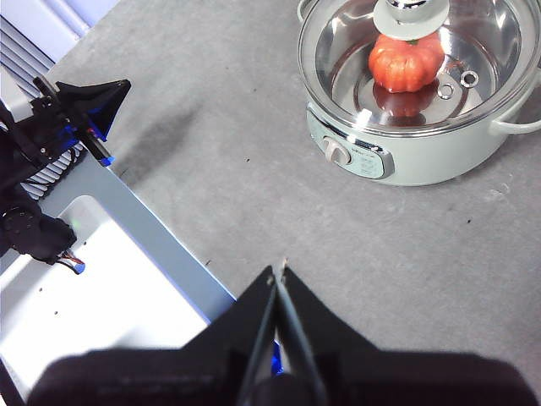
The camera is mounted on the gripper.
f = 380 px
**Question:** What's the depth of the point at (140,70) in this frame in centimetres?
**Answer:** 68.4

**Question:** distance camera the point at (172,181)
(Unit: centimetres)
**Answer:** 57.7

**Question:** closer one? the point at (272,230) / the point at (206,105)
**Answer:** point at (272,230)

